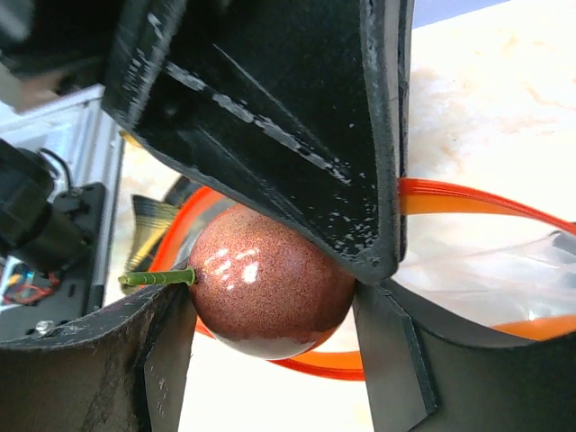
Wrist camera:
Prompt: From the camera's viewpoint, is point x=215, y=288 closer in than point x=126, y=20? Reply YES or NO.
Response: NO

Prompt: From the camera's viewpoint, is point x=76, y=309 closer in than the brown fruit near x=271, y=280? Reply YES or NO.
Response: NO

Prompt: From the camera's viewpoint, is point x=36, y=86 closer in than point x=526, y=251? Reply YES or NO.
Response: YES

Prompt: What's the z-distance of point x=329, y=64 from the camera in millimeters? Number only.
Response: 69

